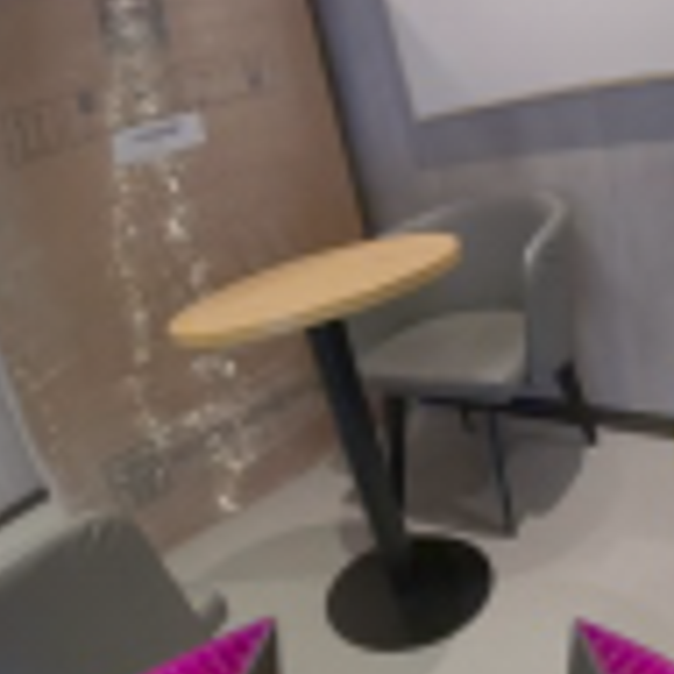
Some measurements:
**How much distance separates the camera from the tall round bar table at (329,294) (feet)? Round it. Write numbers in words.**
three feet

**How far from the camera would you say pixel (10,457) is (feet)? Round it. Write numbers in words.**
eight feet

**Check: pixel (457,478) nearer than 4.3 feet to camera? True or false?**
false

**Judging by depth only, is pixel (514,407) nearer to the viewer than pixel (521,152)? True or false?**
false

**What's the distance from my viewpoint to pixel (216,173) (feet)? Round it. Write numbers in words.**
six feet

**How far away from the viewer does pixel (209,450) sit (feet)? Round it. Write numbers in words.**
six feet

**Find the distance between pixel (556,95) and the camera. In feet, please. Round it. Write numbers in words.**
five feet

